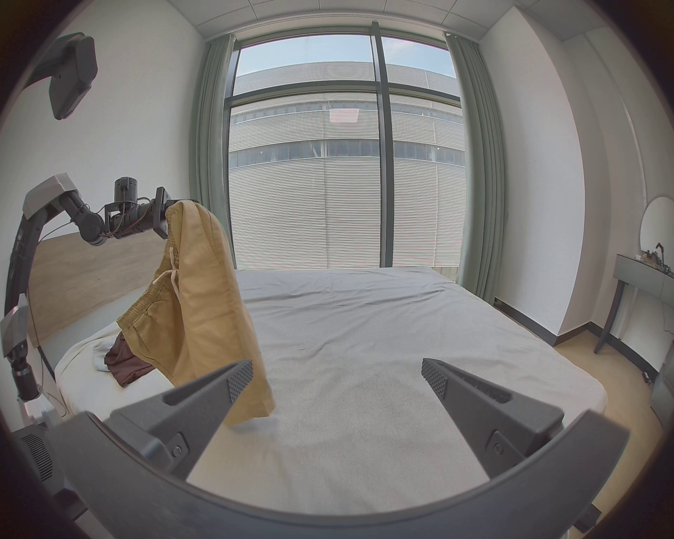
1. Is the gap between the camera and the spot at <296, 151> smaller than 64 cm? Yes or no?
No
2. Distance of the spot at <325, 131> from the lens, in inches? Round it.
About 53 in
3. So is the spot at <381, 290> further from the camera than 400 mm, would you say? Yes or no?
Yes
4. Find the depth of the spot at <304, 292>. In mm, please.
About 992 mm
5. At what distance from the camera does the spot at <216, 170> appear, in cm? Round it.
About 123 cm
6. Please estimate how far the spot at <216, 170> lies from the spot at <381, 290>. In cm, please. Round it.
About 158 cm
